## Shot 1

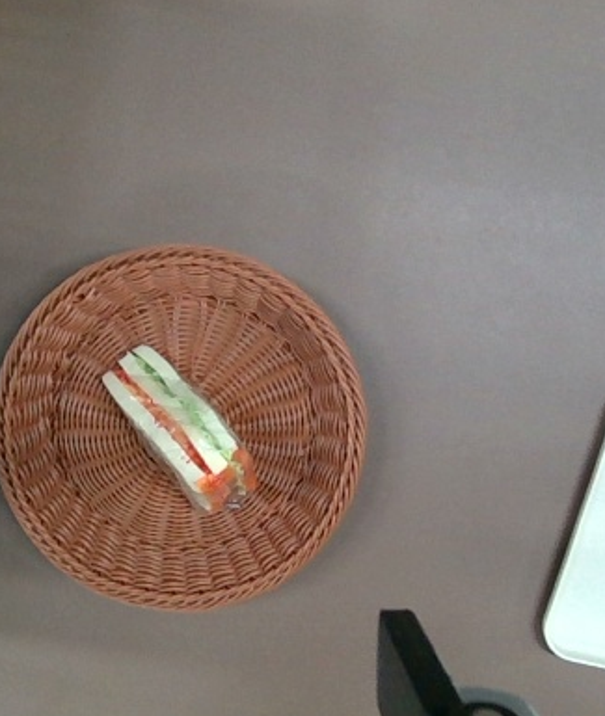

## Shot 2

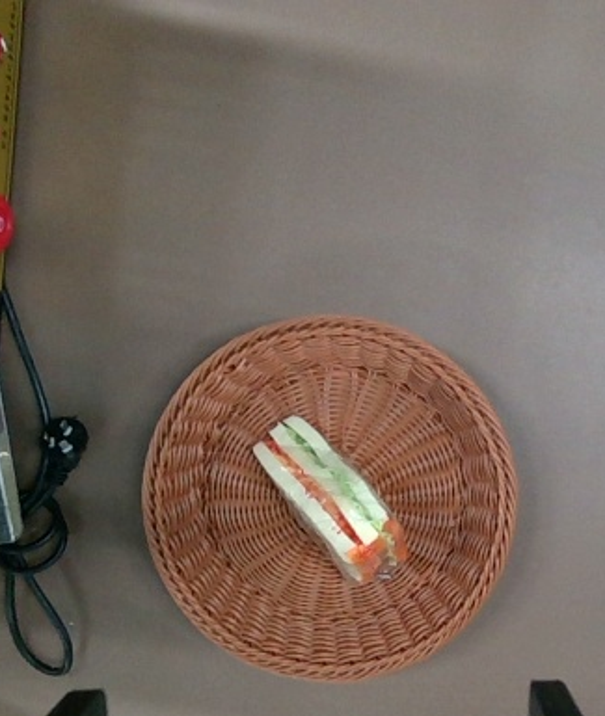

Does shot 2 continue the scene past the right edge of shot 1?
no
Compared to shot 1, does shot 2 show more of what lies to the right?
no
